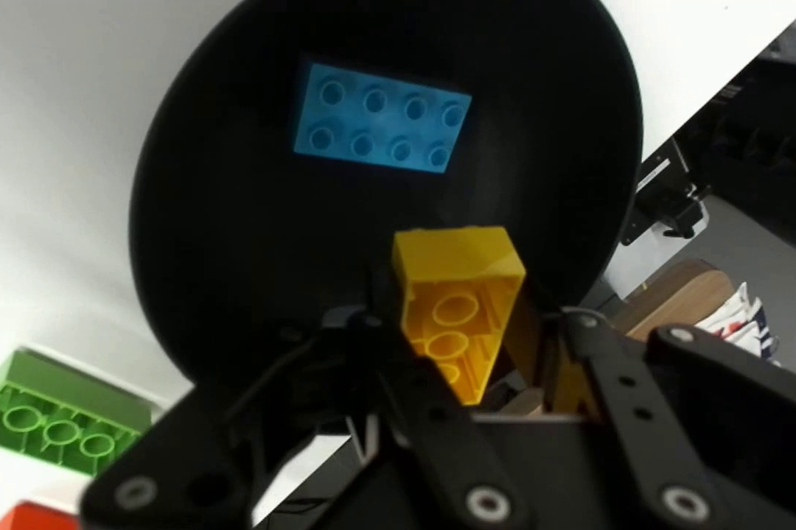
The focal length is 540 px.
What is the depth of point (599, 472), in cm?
8.4
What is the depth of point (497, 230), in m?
0.159
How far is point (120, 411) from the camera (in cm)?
23.4
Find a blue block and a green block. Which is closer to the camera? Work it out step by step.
Blue block: pixel (379, 120), depth ≈ 19.8 cm
Green block: pixel (52, 414), depth ≈ 22.2 cm
Depths: 19.8 < 22.2
Answer: blue block
